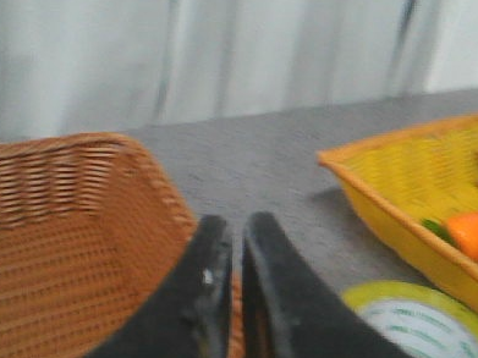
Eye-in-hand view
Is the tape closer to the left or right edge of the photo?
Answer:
right
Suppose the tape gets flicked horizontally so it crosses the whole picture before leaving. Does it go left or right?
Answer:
left
